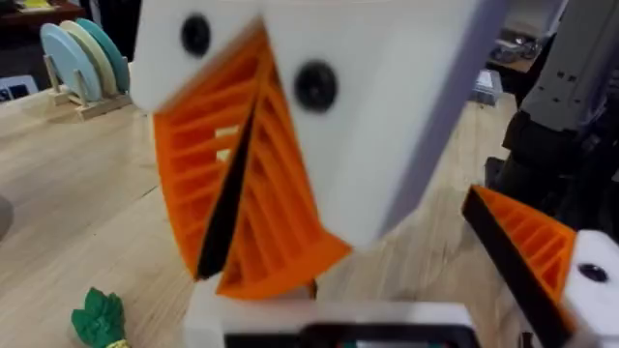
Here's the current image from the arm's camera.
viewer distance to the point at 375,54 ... 7.2 centimetres
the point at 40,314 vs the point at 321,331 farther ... the point at 40,314
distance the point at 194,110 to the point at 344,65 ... 6.1 centimetres
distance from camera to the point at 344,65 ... 7.7 centimetres
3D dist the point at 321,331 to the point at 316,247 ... 2.2 centimetres
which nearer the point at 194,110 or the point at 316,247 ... the point at 316,247
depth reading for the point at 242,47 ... 9.8 centimetres
